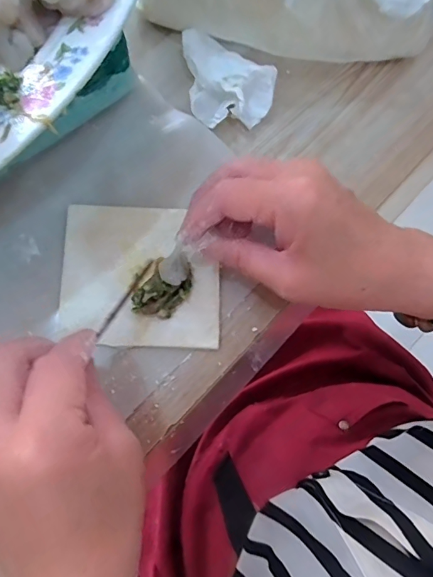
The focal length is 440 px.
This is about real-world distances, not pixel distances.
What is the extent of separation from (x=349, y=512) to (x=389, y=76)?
303 mm

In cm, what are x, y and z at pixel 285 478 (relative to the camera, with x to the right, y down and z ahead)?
(5.7, 15.5, 35.9)

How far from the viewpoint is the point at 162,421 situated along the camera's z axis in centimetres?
26.7

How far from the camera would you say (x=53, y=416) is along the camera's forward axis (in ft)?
0.548

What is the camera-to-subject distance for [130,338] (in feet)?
0.895

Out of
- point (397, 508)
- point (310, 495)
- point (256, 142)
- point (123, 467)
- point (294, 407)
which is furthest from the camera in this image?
point (294, 407)

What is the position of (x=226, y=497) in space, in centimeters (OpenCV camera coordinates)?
(0.9, 18.9, 39.7)

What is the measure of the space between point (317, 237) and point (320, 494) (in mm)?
170

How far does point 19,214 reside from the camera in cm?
29.1

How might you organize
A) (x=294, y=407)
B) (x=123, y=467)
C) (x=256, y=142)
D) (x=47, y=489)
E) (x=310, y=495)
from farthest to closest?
1. (x=294, y=407)
2. (x=256, y=142)
3. (x=310, y=495)
4. (x=123, y=467)
5. (x=47, y=489)

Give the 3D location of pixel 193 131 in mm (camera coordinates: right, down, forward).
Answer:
(-16, -109, 305)

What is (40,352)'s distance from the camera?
204 millimetres

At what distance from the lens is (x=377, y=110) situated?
1.063 ft

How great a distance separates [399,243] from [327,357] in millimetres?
265

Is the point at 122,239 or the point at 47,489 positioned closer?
the point at 47,489

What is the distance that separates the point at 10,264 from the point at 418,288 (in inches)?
9.62

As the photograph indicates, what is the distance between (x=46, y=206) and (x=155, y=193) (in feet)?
0.240

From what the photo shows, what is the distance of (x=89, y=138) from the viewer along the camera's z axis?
0.306 metres

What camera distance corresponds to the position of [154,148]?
306 millimetres

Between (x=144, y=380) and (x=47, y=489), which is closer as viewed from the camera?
(x=47, y=489)

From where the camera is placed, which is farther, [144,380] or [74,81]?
[144,380]

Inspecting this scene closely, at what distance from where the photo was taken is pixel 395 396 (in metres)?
0.439

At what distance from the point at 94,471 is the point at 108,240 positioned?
0.517ft
